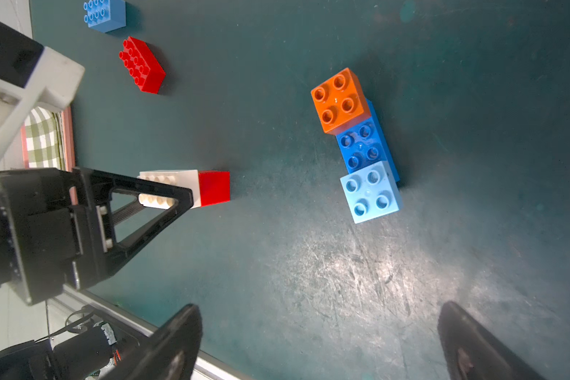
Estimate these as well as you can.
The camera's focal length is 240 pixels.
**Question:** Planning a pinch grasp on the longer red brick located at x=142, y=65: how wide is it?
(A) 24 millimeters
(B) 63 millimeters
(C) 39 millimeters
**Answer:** C

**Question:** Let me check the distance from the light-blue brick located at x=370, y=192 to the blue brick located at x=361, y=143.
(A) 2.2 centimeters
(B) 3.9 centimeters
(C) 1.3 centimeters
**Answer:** B

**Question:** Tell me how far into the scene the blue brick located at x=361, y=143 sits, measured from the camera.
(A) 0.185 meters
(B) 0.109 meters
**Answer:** A

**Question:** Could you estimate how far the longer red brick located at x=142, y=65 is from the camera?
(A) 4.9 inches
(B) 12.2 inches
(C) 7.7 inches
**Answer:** B

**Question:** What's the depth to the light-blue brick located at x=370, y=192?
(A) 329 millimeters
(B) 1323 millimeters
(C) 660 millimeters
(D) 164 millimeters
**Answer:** D

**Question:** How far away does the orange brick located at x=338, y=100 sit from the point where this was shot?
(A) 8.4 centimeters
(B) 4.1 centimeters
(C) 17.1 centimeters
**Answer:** C

